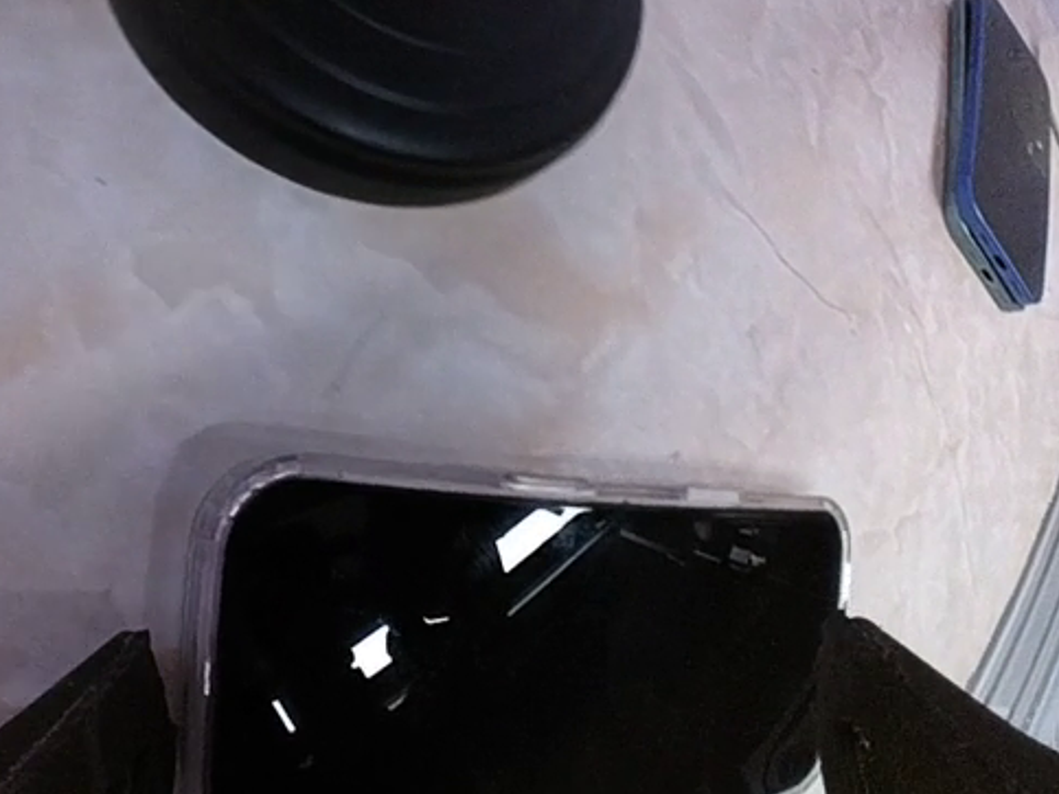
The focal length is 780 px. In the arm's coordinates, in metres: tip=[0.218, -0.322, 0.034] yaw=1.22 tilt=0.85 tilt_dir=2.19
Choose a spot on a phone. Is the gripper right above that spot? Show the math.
Phone: at (419, 643)
Spot straight below the gripper: (426, 651)
Error right in the picture ≈ 0.000 m
Error up in the picture ≈ 0.001 m
Picture right, in the arm's axes = (cos(yaw), sin(yaw)) = (cos(1.22), sin(1.22)) = (0.344, 0.939)
Picture up, in the arm's axes = (-sin(yaw), cos(yaw)) = (-0.939, 0.344)
Move = error right * picture right + error up * picture up = 0.000 * (0.344, 0.939) + 0.001 * (-0.939, 0.344) = (-0.001, 0.000) m
Target = tip + move = (0.218, -0.322) + (-0.001, 0.000) = (0.217, -0.322) m
Distance to move = sqrt((-0.001)^2 + 0.000^2) = 0.001 m
Lined up (within 0.02 m)? 0.001 < 0.02, so yes
